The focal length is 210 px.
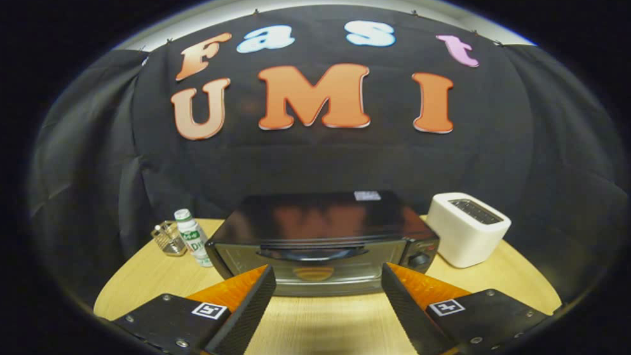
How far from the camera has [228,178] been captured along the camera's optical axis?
2.342ft

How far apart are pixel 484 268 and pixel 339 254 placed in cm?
41.6

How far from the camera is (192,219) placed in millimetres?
403

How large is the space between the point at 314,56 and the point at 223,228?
1.885ft

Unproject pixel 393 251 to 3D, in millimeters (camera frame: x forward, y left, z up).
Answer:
(271, -114, -122)

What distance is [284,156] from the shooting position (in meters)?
0.664

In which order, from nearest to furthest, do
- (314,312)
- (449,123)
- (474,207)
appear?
(314,312) < (474,207) < (449,123)

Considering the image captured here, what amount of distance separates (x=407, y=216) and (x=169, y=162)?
867 millimetres

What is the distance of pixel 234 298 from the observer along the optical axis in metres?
0.091

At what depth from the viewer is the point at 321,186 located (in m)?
0.694

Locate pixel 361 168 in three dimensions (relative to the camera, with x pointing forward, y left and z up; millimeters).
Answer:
(657, -148, 34)

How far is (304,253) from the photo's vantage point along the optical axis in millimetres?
259

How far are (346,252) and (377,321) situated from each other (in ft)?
0.606

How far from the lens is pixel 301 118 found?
610mm

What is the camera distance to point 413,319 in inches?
2.77

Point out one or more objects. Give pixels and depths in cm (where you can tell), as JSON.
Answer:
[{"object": "white slot toaster", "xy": [467, 227], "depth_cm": 33.4}, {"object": "round wooden table", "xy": [322, 332], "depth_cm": 25.6}, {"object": "small wire holder", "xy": [169, 238]}, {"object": "knob", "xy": [421, 259], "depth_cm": 25.8}, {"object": "dark toaster oven", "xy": [322, 240], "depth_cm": 27.6}]

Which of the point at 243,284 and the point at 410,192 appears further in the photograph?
the point at 410,192
